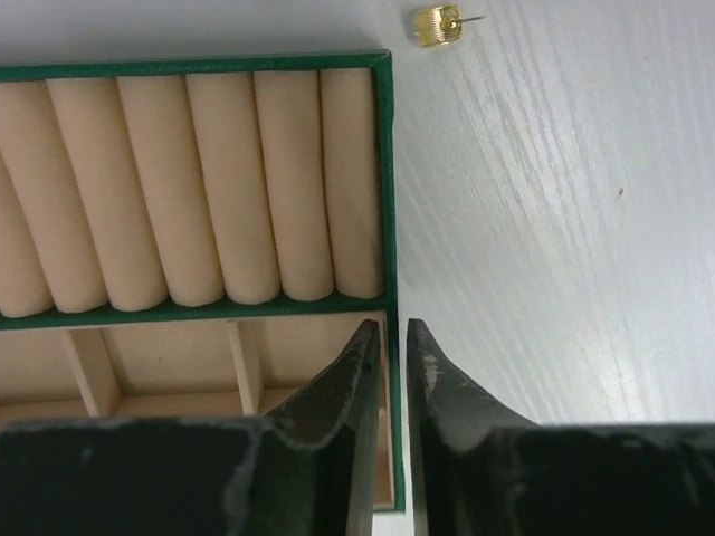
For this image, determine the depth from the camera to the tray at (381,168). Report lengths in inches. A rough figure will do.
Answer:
5 inches.
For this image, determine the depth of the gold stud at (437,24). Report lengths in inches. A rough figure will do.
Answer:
5 inches.
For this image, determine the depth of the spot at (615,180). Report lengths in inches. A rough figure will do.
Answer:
6 inches.
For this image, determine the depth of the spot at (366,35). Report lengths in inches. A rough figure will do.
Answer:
5 inches.
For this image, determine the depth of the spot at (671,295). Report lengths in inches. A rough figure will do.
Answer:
6 inches.
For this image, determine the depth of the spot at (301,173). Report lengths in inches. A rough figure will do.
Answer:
5 inches.
